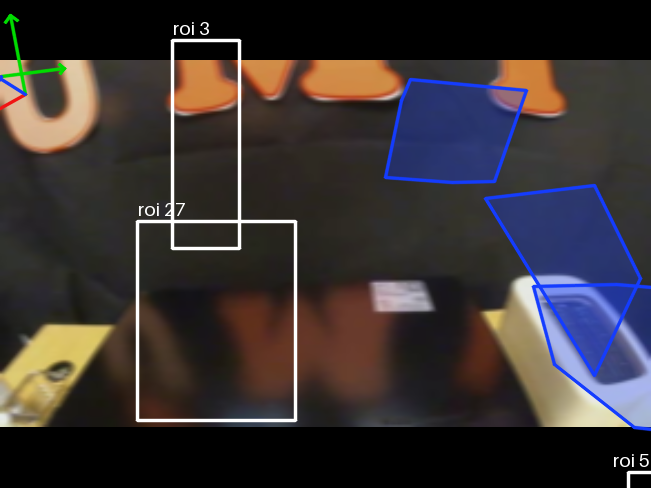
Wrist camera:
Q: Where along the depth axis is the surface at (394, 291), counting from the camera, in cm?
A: 28.3
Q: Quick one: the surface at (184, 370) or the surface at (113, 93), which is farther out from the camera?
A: surface at (113, 93)
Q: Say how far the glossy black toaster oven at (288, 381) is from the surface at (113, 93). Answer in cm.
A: 57.3
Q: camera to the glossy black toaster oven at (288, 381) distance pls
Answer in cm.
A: 19.5
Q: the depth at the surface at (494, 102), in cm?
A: 47.7
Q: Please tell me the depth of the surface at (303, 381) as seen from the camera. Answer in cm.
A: 19.5
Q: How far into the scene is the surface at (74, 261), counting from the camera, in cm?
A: 64.6
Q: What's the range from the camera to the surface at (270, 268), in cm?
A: 62.7
